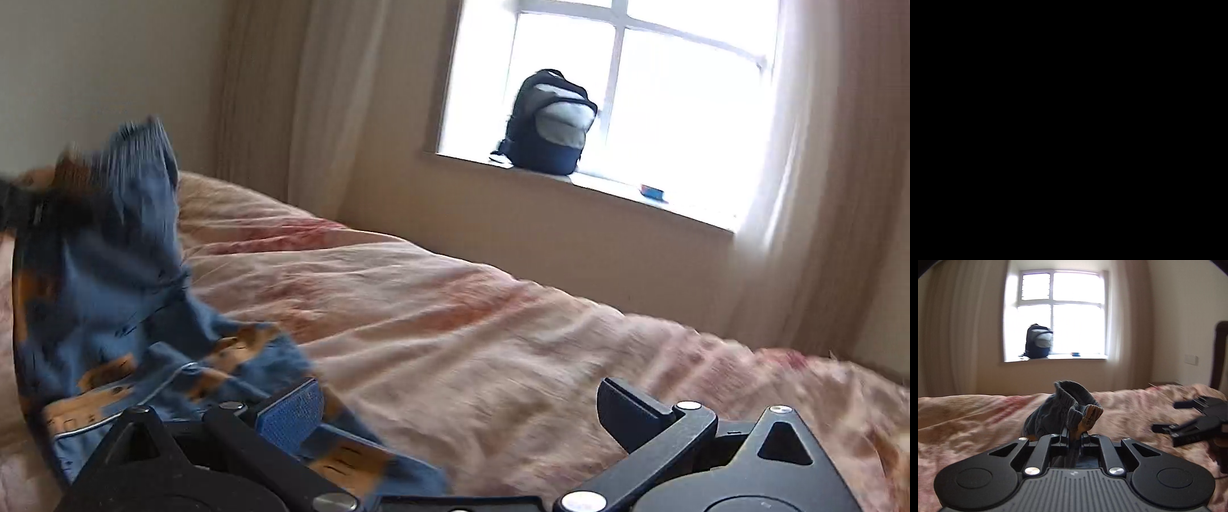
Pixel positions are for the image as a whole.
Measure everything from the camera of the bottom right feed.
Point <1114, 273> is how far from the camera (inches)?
50
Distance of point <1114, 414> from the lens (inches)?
17
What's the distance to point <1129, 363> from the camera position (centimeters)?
162
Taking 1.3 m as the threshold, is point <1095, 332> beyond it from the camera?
Yes
